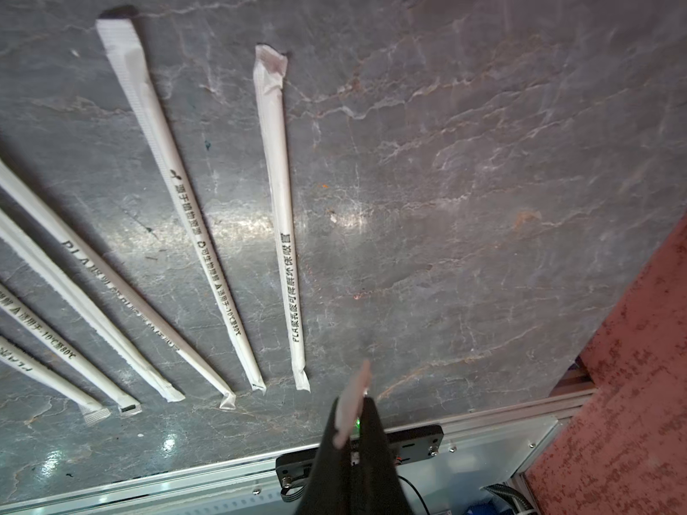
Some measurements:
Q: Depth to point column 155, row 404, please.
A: That's 245 millimeters.
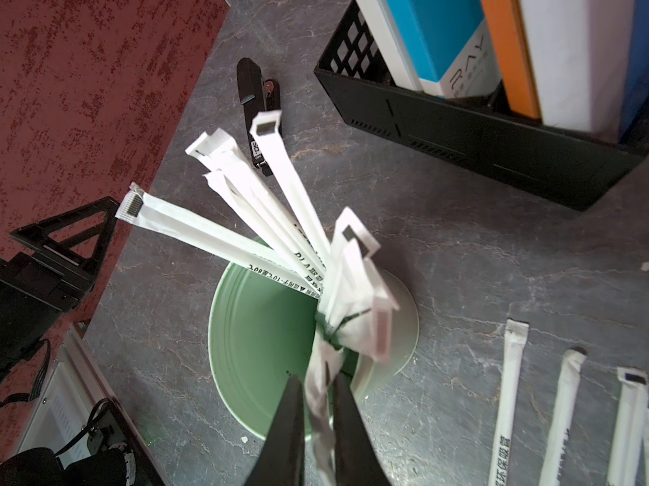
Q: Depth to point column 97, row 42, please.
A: That's 436 millimeters.
